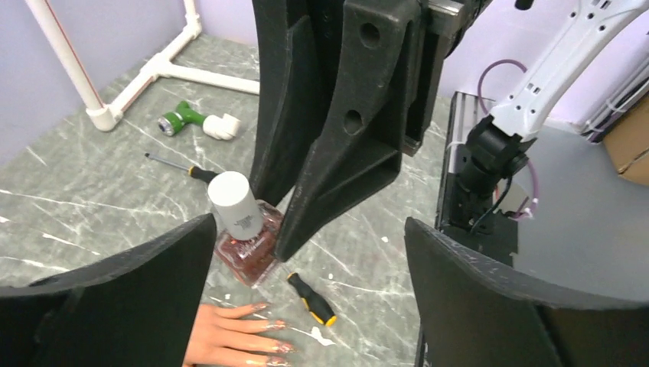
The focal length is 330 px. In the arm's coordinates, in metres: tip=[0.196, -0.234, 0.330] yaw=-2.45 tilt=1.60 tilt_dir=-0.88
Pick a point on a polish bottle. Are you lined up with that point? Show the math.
Polish bottle: pixel (251, 218)
Where the gripper would land if lowered straight down: (309, 232)
Error right in the image ~ -0.024 m
Error up in the image ~ -0.006 m (measured parallel to the ground, though from here the point appears above the landing spot)
Image right, in the arm's axes = (cos(yaw), sin(yaw)) = (cos(-2.45), sin(-2.45)) = (-0.770, -0.638)
Image up, in the arm's axes = (-sin(yaw), cos(yaw)) = (0.638, -0.770)
Move = error right * image right + error up * image up = -0.024 * (-0.770, -0.638) + (-0.006) * (0.638, -0.770) = (0.015, 0.020) m
Goal = tip + move = (0.196, -0.234) + (0.015, 0.020) = (0.211, -0.214) m
Length of the move = sqrt(0.015**2 + 0.020**2) = 0.025 m
Lined up (within 0.02 m)? 0.025 >= 0.02, so no
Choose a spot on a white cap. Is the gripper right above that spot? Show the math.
White cap: pixel (230, 195)
Where the gripper would land if lowered straight down: (309, 232)
Error right in the image ~ -0.030 m
Error up in the image ~ -0.006 m (measured parallel to the ground, though from here the point appears above the landing spot)
Image right, in the arm's axes = (cos(yaw), sin(yaw)) = (cos(-2.45), sin(-2.45)) = (-0.770, -0.638)
Image up, in the arm's axes = (-sin(yaw), cos(yaw)) = (0.638, -0.770)
Move = error right * image right + error up * image up = -0.030 * (-0.770, -0.638) + (-0.006) * (0.638, -0.770) = (0.019, 0.024) m
Goal = tip + move = (0.196, -0.234) + (0.019, 0.024) = (0.215, -0.210) m
Length of the move = sqrt(0.019**2 + 0.024**2) = 0.031 m
Lined up (within 0.02 m)? 0.031 >= 0.02, so no
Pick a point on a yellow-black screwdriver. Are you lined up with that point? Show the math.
Yellow-black screwdriver: pixel (318, 307)
Where the gripper would land if lowered straight down: (309, 232)
Error right in the image ~ 0.018 m
Error up in the image ~ 0.072 m (measured parallel to the ground, though from here the point appears below the landing spot)
Image right, in the arm's axes = (cos(yaw), sin(yaw)) = (cos(-2.45), sin(-2.45)) = (-0.770, -0.638)
Image up, in the arm's axes = (-sin(yaw), cos(yaw)) = (0.638, -0.770)
Move = error right * image right + error up * image up = 0.018 * (-0.770, -0.638) + 0.072 * (0.638, -0.770) = (0.032, -0.067) m
Goal = tip + move = (0.196, -0.234) + (0.032, -0.067) = (0.228, -0.301) m
Length of the move = sqrt(0.032**2 + (-0.067)**2) = 0.074 m
Lined up (within 0.02 m)? 0.074 >= 0.02, so no
